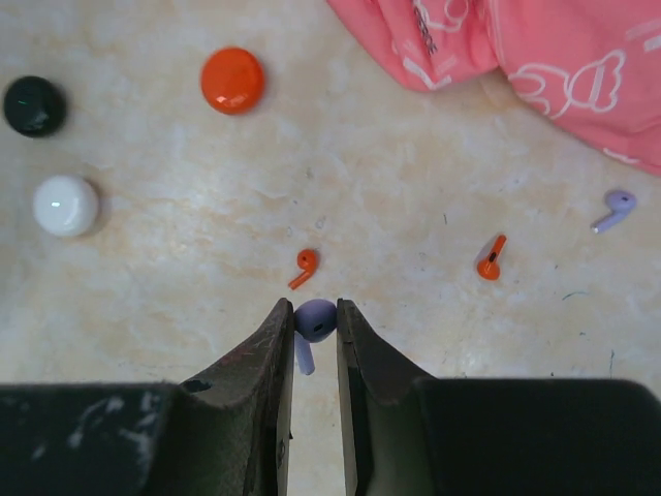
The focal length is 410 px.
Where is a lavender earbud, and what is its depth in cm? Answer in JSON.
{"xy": [621, 202], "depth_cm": 26.9}
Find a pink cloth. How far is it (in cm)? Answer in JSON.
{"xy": [581, 59], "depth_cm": 23.9}
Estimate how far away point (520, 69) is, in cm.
25.4
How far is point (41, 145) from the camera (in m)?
0.34
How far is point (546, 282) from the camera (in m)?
0.28
